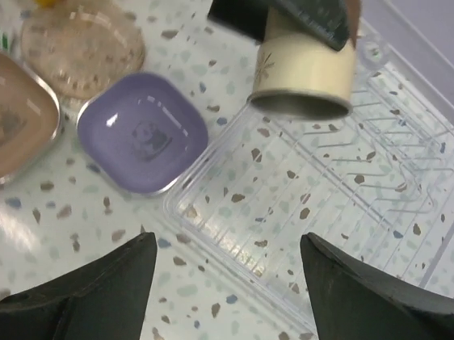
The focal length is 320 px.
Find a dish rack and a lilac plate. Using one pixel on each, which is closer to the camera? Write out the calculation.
Dish rack: at (379, 181), depth ~ 51.7 cm
Lilac plate: at (141, 131), depth ~ 43.6 cm
Compare the depths: 43.6 < 51.7
Closer: lilac plate
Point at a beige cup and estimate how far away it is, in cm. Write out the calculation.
Pixel: (303, 78)
Edge pixels: (256, 58), (353, 78)
Size in the image = sqrt((353 - 256)**2 + (78 - 58)**2) = 99 px
Physical size ~ 6.8 cm
Depth = focal length * physical size / size in the image = 320 * 6.8 / 99 = 22.0 cm
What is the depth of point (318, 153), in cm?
49.7
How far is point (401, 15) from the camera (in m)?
0.51
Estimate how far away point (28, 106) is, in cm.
39.4
